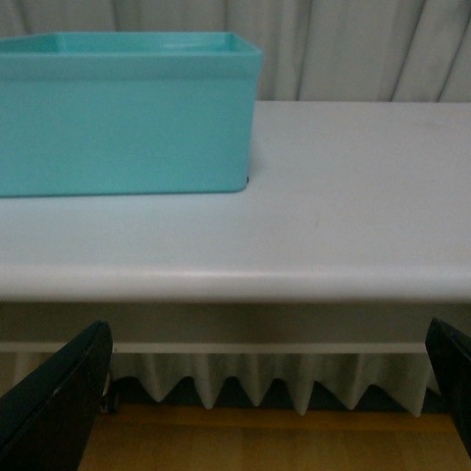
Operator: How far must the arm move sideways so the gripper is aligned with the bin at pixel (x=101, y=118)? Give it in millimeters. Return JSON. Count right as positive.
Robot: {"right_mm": -105}
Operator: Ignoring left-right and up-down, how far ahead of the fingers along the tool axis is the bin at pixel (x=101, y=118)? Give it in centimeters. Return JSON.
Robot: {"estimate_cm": 23.0}
